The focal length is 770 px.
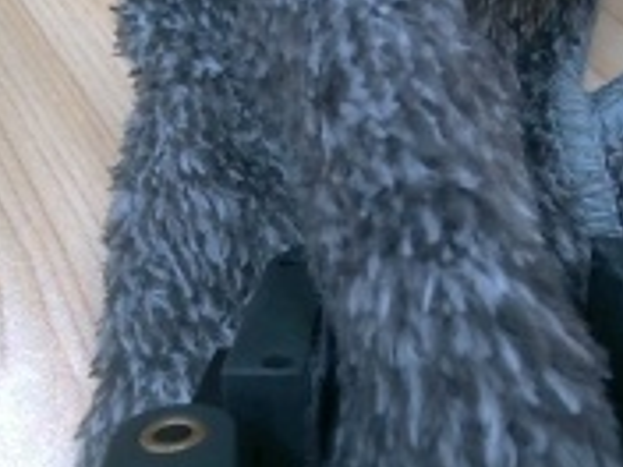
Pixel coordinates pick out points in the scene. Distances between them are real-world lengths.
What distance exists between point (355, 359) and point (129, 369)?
32 mm

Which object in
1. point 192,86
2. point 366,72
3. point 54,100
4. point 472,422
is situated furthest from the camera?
point 54,100

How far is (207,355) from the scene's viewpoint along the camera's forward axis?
3.47 inches

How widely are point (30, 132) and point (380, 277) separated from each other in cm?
10.6

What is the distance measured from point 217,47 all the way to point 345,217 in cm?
4.9

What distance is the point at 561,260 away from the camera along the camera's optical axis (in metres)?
0.09

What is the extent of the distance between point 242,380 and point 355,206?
0.065 ft

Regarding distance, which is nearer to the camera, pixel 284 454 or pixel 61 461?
pixel 284 454

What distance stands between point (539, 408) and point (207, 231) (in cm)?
4.9

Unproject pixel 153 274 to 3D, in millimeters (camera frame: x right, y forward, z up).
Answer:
(-18, 94, -5)

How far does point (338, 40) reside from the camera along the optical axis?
0.287 feet

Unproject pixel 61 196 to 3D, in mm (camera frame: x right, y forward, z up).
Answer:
(-44, 144, 7)

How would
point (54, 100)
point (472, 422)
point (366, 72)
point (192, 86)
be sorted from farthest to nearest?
1. point (54, 100)
2. point (192, 86)
3. point (366, 72)
4. point (472, 422)

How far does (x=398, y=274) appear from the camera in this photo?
0.07m

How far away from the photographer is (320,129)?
8.2cm

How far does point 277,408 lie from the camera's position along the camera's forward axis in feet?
0.22

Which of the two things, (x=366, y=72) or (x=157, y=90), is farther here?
(x=157, y=90)

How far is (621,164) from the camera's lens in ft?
0.34

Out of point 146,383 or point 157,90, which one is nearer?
point 146,383

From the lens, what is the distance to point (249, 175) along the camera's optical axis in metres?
0.10

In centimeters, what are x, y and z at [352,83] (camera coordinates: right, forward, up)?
(0.5, 8.3, 1.6)

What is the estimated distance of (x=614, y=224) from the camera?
0.316ft

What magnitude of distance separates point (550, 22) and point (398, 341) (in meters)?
0.07
